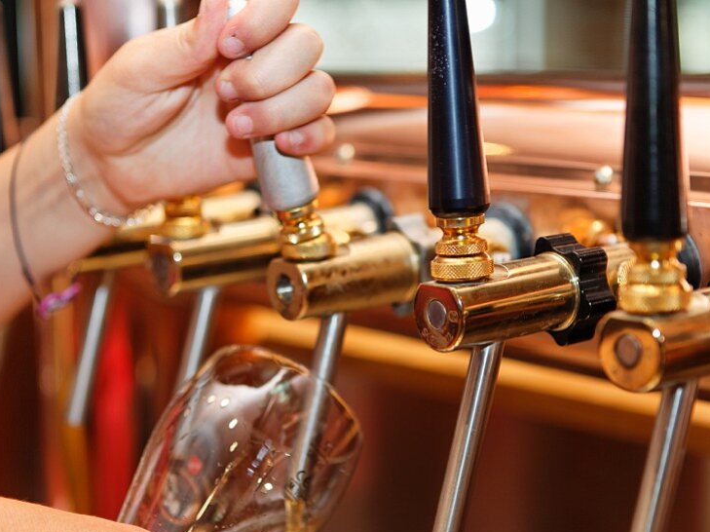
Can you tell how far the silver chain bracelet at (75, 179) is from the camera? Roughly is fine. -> 80 cm
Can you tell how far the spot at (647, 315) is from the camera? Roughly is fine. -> 58 cm
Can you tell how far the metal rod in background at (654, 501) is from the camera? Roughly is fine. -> 62 cm
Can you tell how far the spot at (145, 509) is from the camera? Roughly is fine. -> 68 cm
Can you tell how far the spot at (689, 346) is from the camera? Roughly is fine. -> 57 cm
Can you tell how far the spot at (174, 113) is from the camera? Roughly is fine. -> 76 cm
